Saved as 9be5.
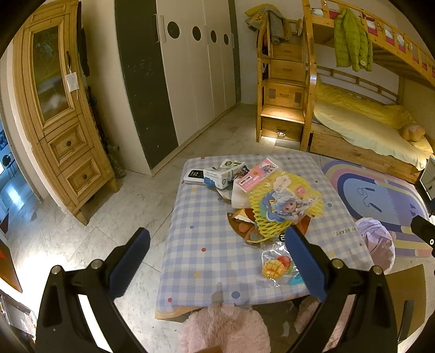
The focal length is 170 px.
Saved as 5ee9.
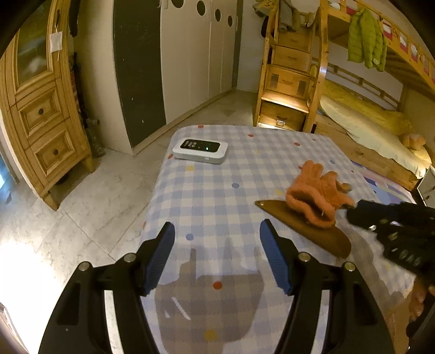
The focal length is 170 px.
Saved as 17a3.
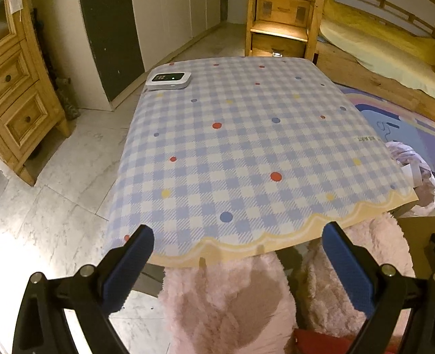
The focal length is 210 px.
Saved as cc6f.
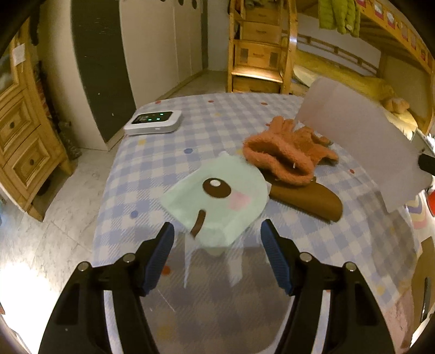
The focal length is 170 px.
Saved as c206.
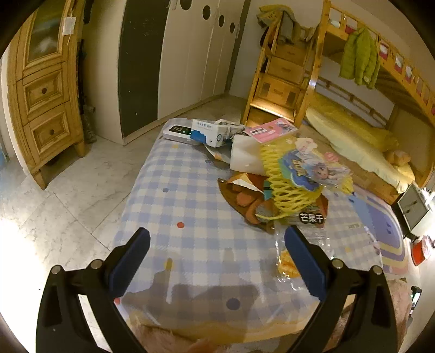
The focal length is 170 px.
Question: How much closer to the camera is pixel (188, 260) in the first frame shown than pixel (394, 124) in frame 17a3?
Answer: 651 mm

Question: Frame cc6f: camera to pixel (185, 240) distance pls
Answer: about 136 mm

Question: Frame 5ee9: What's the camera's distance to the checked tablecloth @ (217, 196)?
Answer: about 236 mm

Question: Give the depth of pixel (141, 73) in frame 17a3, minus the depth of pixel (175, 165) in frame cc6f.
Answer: 1040 mm

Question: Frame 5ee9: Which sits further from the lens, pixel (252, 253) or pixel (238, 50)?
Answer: pixel (238, 50)

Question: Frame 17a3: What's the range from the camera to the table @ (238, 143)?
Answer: about 300 mm

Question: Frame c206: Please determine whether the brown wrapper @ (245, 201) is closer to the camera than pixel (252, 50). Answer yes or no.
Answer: yes

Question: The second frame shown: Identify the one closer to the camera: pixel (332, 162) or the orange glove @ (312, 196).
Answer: the orange glove @ (312, 196)

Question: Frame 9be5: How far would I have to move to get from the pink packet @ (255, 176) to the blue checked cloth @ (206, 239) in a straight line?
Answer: about 165 mm

